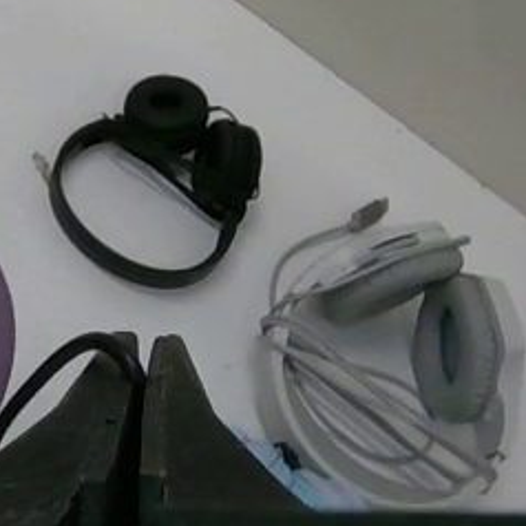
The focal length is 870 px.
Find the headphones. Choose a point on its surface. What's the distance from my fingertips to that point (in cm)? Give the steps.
Where the fingertips would meet: pixel (144, 353), depth ≈ 14.9 cm
Headphones: pixel (206, 158), depth ≈ 68.4 cm
Ahead = object depth - fingertip depth = 68.4 - 14.9 = 53.5 cm
Right of the fingertips ≈ 2.8 cm
Down from the fingertips ≈ -8.5 cm
Distance = √(ahead² + right² + down²) = √(53.5² + 2.8² + (-8.5)²) = 54.2 cm
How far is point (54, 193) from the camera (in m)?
0.643
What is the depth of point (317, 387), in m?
0.637
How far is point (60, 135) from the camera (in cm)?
69.0
